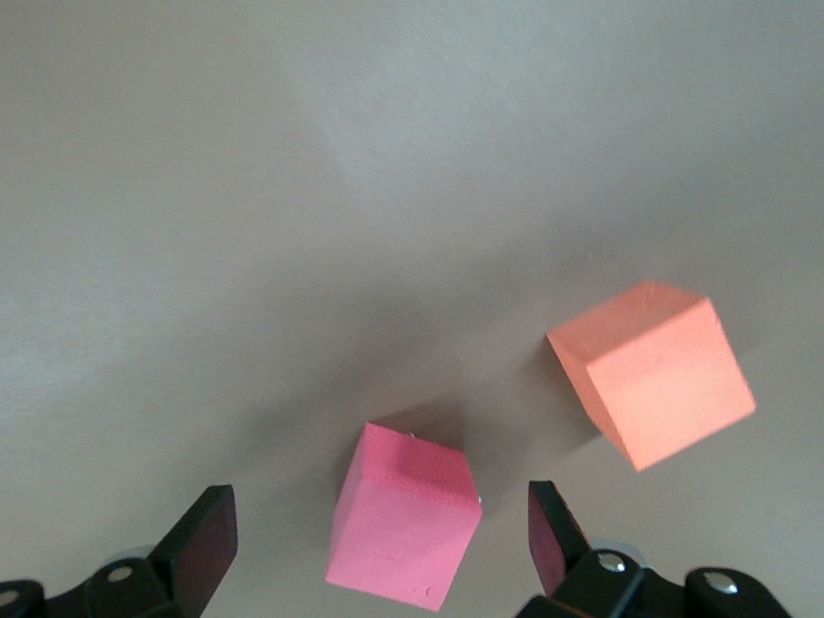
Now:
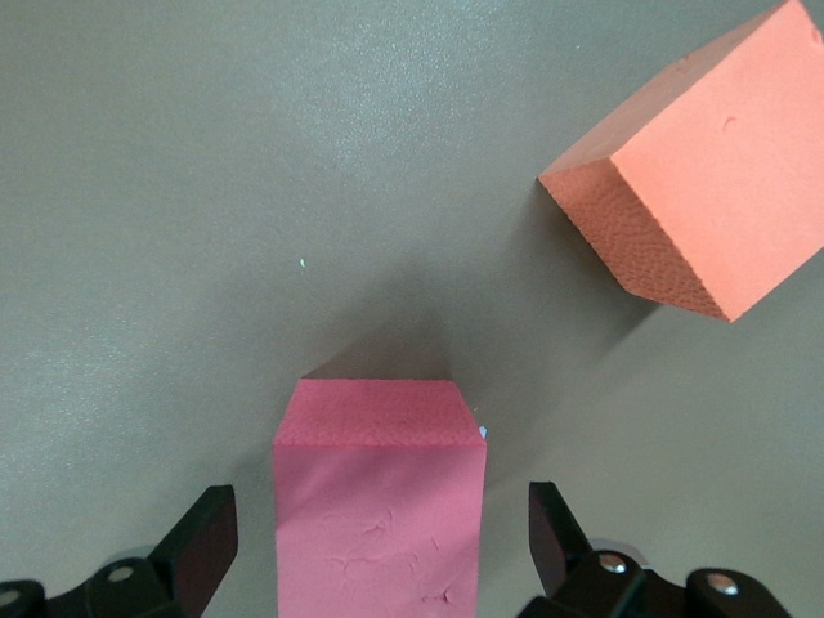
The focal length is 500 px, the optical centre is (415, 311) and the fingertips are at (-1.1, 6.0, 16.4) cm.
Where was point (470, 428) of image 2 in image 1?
[473, 496]
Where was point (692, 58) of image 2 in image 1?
[656, 291]
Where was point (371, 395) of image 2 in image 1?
[413, 452]
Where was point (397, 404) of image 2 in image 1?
[430, 465]
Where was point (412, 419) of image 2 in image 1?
[439, 480]
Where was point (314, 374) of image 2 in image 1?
[377, 422]
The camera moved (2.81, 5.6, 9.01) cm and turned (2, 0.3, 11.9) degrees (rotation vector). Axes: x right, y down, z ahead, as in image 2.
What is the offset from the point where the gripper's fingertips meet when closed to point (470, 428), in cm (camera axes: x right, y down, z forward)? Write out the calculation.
In image 1: (473, 496)
Lens distortion: small
With the camera's turn undone = (473, 496) rotated by (-2, -0.3, -11.9) degrees = (510, 500)
Parallax in y = 500 − 428 = 72 px
Pixels from centre = 500 − 311 = 189 px
Depth = (focal length × move down − pixels from centre × move ahead) ÷ parallax = (500 × 5.6 − 189 × 9.01) ÷ 72 = (2800 − 1702.89) ÷ 72 = 1097.11 ÷ 72 = 15.2 cm
Right of the camera = (x − centre x) × depth ÷ focal length = (470 − 415) × 15.2 ÷ 500 = 1.7 cm
Down from the camera = (y − centre y) × depth ÷ focal length = (428 − 311) × 15.2 ÷ 500 = 3.6 cm
Offset = (right, down, depth) − fingertips = (1.7, 3.6, 15.2) − (-1.1, 6.0, 16.4) = (2.8, -2.4, -1.2) cm
Between the fingers? no
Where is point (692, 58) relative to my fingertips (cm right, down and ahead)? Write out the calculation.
In image 1: (656, 291)
Lens distortion: small
With the camera's turn undone = (656, 291) rotated by (-2, -0.3, -11.9) degrees = (645, 260)
Parallax in y = 260 − 58 = 202 px
Pixels from centre = 260 − 311 = -51 px
Depth = (focal length × move down − pixels from centre × move ahead) ÷ parallax = (500 × 5.6 − (-51) × 9.01) ÷ 202 = (2800 − (-459.51)) ÷ 202 = 3259.51 ÷ 202 = 16.1 cm
Right of the camera = (x − centre x) × depth ÷ focal length = (692 − 415) × 16.1 ÷ 500 = 8.9 cm
Down from the camera = (y − centre y) × depth ÷ focal length = (58 − 311) × 16.1 ÷ 500 = -8.1 cm
Offset = (right, down, depth) − fingertips = (8.9, -8.1, 16.1) − (-1.1, 6.0, 16.4) = (10.0, -14.1, -0.3) cm
Between the fingers? no
